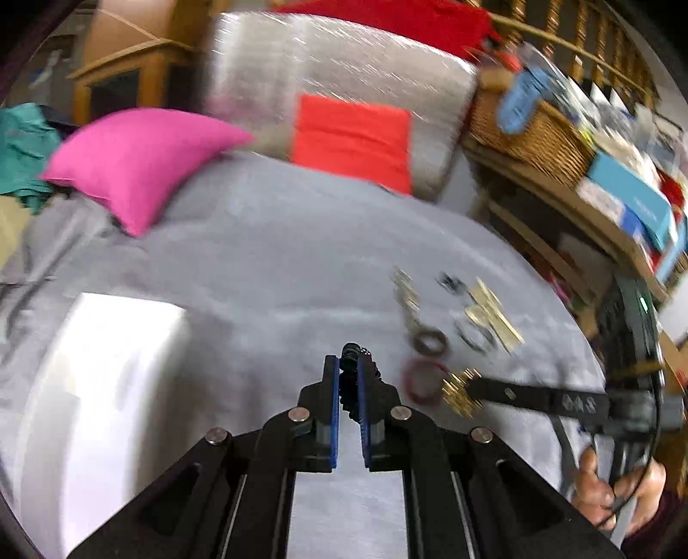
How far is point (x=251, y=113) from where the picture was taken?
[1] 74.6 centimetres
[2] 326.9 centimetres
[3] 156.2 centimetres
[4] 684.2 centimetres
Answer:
[1] 74.6 centimetres
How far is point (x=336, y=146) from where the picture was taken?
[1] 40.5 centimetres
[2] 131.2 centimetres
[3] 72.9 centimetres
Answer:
[3] 72.9 centimetres
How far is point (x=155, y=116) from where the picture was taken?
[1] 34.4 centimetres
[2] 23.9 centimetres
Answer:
[1] 34.4 centimetres
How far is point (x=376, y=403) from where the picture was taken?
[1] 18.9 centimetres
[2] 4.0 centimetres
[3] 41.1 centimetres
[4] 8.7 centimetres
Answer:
[4] 8.7 centimetres
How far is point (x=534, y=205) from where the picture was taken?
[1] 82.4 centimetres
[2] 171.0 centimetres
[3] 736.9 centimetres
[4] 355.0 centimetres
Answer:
[1] 82.4 centimetres
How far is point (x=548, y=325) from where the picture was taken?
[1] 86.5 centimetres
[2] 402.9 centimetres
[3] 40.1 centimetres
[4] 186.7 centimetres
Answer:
[3] 40.1 centimetres
